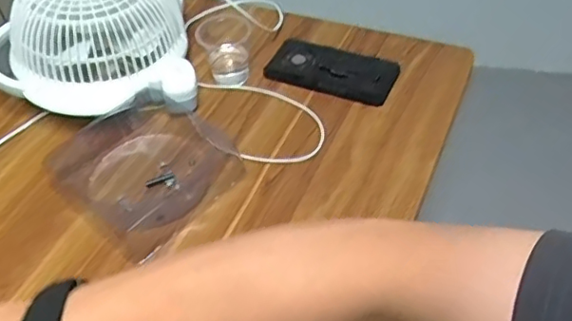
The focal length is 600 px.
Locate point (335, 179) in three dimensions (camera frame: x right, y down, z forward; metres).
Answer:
(0.058, 0.023, 0.691)

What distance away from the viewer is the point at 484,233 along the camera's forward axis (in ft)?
1.007

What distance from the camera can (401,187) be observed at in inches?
26.52

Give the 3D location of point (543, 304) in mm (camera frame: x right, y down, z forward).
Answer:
(115, 64, 267)

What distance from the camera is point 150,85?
75.4 cm

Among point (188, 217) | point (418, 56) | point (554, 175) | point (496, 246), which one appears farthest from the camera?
point (418, 56)

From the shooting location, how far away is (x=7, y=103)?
32.55 inches

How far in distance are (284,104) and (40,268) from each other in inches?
13.70

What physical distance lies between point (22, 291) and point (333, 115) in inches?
16.17

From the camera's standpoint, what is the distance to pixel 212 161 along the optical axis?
70.4 cm

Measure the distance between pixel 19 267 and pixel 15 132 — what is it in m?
0.202

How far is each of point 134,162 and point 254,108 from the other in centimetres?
16.9

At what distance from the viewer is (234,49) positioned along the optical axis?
2.686 feet

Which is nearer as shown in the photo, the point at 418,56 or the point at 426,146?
the point at 426,146

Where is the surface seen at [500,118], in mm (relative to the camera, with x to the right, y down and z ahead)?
(265, -52, 739)

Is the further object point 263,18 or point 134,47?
point 263,18

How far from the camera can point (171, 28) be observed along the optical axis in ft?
2.620

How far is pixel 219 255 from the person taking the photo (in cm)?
32.1

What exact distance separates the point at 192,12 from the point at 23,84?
355mm

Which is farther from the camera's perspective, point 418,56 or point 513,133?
point 418,56

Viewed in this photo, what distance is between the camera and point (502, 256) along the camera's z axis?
29.1 centimetres

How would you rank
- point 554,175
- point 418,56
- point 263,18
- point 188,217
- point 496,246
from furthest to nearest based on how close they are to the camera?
1. point 263,18
2. point 418,56
3. point 554,175
4. point 188,217
5. point 496,246
